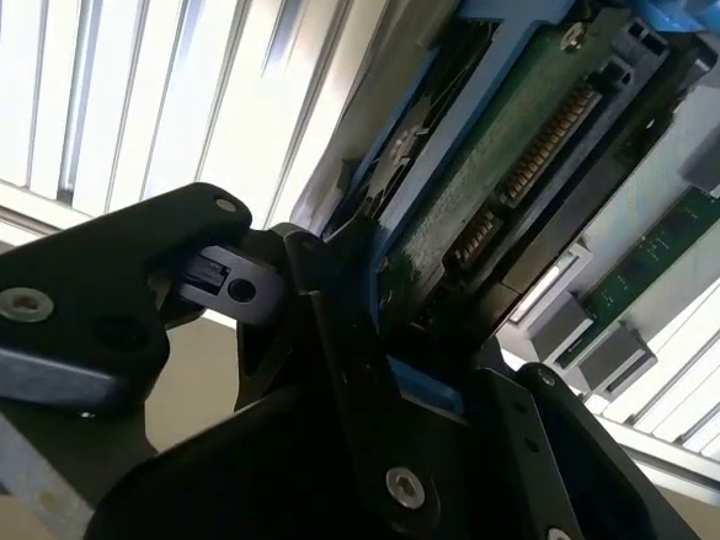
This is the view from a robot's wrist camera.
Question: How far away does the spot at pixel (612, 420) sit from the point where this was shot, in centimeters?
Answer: 31.2 cm

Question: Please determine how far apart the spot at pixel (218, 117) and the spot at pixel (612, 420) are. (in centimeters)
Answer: 30.0 cm

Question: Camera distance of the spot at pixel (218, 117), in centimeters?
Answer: 23.9 cm

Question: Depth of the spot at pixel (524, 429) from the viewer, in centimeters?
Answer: 8.9 cm

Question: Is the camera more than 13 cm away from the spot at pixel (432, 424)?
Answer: Nope

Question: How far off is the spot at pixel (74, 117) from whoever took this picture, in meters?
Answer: 0.245 m

